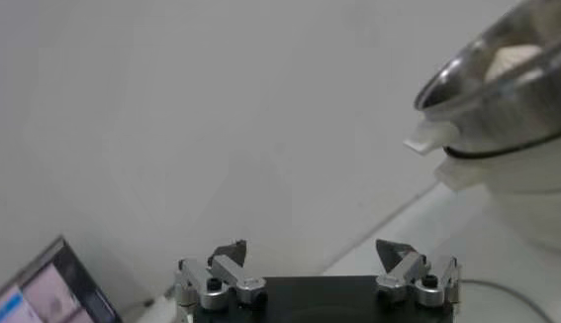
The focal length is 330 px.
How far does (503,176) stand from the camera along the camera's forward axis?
1.069 ft

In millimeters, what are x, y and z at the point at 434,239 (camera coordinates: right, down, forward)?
(264, 132, 538)

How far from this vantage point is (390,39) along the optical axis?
66.8 centimetres

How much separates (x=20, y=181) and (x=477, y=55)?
3.346ft

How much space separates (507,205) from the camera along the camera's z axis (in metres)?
0.363

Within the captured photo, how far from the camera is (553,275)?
32.7 centimetres

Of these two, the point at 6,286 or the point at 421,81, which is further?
the point at 6,286

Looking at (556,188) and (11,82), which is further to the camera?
(11,82)

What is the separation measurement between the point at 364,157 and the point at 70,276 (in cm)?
72.4

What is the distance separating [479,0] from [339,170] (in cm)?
44.2

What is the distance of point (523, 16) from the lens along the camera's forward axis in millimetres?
441

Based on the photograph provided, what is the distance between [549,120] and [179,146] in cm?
67.8

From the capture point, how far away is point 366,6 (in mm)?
664

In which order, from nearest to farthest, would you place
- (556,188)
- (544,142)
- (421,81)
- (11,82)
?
(544,142), (556,188), (421,81), (11,82)

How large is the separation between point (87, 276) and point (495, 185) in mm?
822

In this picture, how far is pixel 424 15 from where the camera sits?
2.140 feet

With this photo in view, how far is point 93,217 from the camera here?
0.815m

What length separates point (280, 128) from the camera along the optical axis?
726 mm

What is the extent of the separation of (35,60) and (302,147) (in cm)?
64.6

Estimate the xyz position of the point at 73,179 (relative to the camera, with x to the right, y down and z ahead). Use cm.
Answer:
(-50.2, 4.5, 80.7)

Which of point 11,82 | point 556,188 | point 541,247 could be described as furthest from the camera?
point 11,82

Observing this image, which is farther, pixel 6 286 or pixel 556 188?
pixel 6 286

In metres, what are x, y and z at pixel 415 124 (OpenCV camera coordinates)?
(0.291, -0.080, 0.690)
